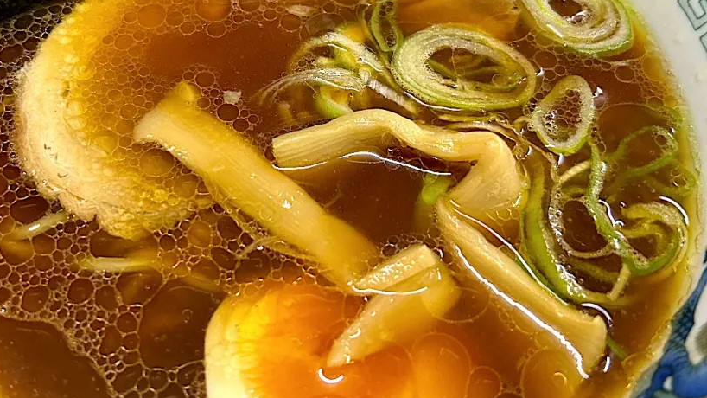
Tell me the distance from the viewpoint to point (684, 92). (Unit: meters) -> 0.234 m
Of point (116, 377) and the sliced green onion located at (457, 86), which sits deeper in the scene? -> the sliced green onion located at (457, 86)
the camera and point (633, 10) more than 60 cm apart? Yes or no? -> no
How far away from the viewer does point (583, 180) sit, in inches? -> 8.9 in
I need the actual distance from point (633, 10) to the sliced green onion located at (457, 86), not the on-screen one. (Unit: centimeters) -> 4.3 cm
